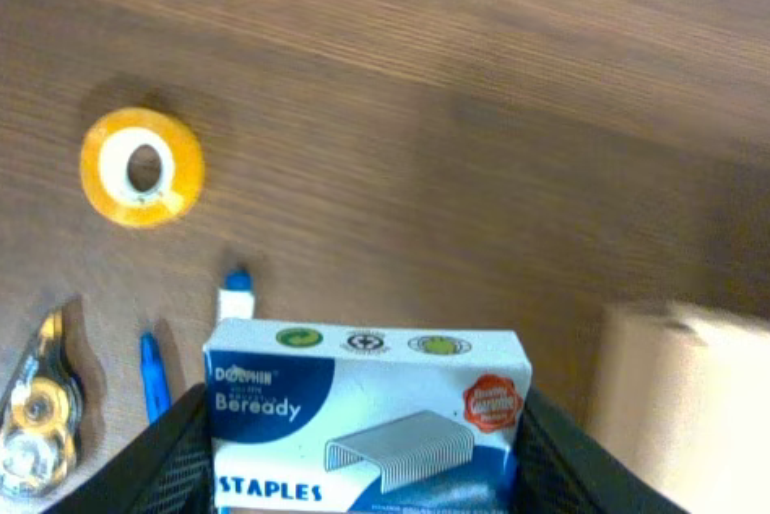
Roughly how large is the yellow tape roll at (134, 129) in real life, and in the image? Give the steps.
Actual span ≈ 5.6 cm
Edges: (80, 167), (203, 167)
Span in pixels = 203 - 80 = 123 px
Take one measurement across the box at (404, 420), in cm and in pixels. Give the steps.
Actual span ≈ 4.8 cm
Edges: (210, 412), (517, 425)
Span in pixels = √((517 - 210)² + (425 - 412)²) = 307 px
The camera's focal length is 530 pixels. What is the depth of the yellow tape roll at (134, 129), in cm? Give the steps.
Distance from the camera = focal length × actual span / span in pixels = 530 × 5.6 / 123 = 24.1 cm
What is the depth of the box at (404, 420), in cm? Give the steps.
Distance from the camera = focal length × actual span / span in pixels = 530 × 4.8 / 307 = 8.3 cm
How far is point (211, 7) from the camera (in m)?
0.259
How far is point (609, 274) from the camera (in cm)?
27.0
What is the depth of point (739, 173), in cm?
26.5
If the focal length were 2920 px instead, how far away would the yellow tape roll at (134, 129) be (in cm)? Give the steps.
Distance from the camera = focal length × actual span / span in pixels = 2920 × 5.6 / 123 = 132.9 cm
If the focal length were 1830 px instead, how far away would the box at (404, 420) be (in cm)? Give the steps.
Distance from the camera = focal length × actual span / span in pixels = 1830 × 4.8 / 307 = 28.6 cm
